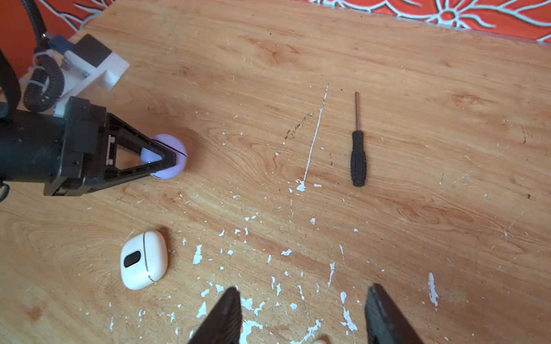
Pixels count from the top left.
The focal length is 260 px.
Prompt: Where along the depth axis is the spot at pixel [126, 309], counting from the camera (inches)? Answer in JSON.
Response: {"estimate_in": 12.2}

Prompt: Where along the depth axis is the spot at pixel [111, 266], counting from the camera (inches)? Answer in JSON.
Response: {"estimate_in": 13.2}

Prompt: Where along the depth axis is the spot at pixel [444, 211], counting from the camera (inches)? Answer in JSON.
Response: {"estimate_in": 11.5}

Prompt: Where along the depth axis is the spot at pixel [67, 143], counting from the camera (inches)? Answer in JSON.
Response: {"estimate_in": 9.2}

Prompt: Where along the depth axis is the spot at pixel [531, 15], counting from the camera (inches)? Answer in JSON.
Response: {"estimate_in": 14.8}

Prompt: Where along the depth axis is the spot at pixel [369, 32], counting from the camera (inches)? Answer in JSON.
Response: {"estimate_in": 17.6}

